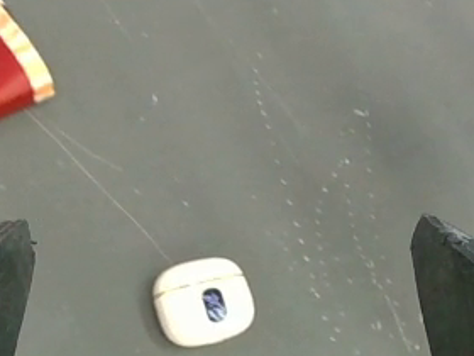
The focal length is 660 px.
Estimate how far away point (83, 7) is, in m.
0.458
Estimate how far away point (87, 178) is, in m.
0.392
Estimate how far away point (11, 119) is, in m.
0.394
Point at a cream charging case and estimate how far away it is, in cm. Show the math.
Pixel: (203, 304)
Edges: (158, 317), (247, 287)
Span in pixels = √((247 - 158)² + (317 - 287)²) = 94 px
Actual span ≈ 5.2 cm
Depth = focal length × actual span / span in pixels = 660 × 5.2 / 94 = 36.5 cm
